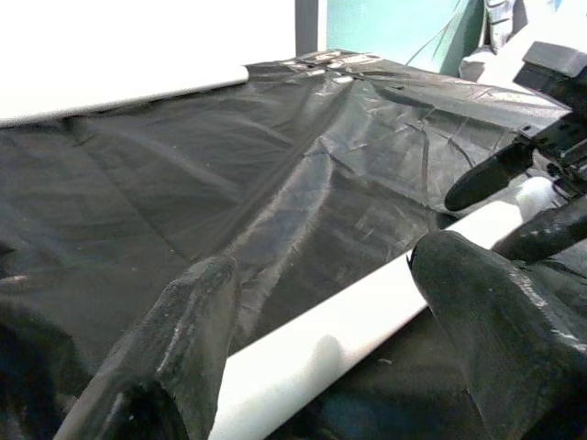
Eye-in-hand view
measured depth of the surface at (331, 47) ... 0.897 m
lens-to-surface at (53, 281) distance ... 0.240 m
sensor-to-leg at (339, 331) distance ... 0.182 m
